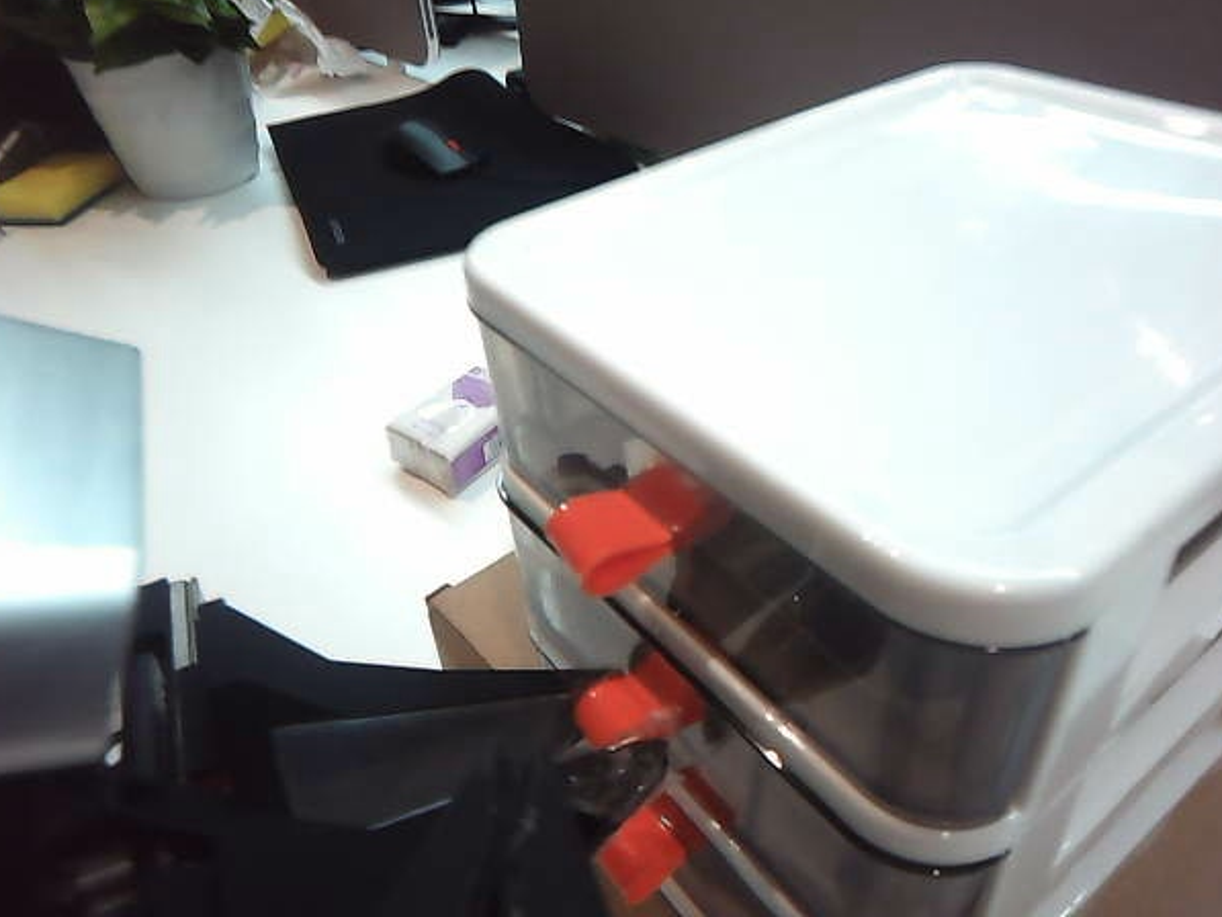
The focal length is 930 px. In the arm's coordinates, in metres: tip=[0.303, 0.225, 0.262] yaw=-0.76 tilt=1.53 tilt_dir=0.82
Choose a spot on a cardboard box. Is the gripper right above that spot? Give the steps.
Cardboard box: pixel (1194, 864)
Where the gripper would land: (520, 784)
Error right in the picture ≈ 0.149 m
Error up in the picture ≈ 0.075 m (as if seen from straight overhead; perspective puts the point's pixel below the landing spot)
Picture right, in the arm's axes = (cos(yaw), sin(yaw)) = (cos(-0.76), sin(-0.76)) = (0.725, -0.689)
Picture up, in the arm's axes = (-sin(yaw), cos(yaw)) = (0.689, 0.725)
Move = error right × picture right + error up × picture up = 0.149 × (0.725, -0.689) + 0.075 × (0.689, 0.725) = (0.160, -0.048) m
Goal = tip + move = (0.303, 0.225) + (0.160, -0.048) = (0.463, 0.177) m
Distance to move = √(0.160² + (-0.048)²) = 0.167 m
Lined up (within 0.02 m)? 0.167 ≥ 0.02, so no
